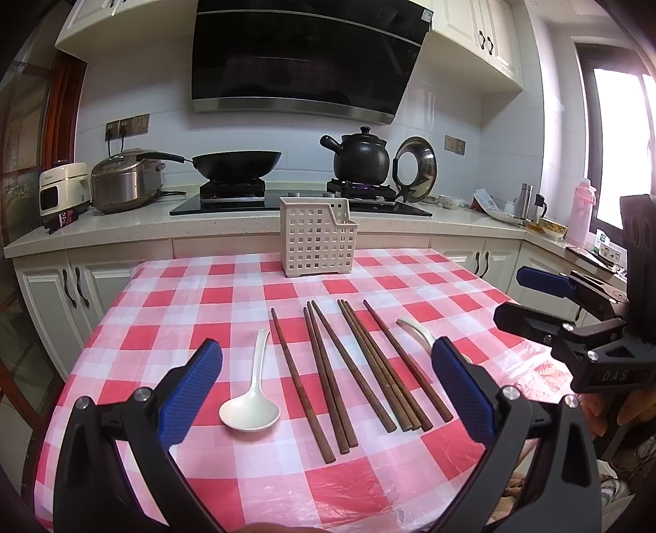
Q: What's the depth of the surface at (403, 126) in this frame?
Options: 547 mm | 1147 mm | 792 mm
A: 1147 mm
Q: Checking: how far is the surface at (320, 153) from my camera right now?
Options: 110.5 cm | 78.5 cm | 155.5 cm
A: 110.5 cm
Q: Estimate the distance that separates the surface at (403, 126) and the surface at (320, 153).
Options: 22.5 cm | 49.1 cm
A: 49.1 cm
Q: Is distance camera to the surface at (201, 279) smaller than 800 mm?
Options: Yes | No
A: Yes
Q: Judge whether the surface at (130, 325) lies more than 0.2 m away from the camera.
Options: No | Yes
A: Yes
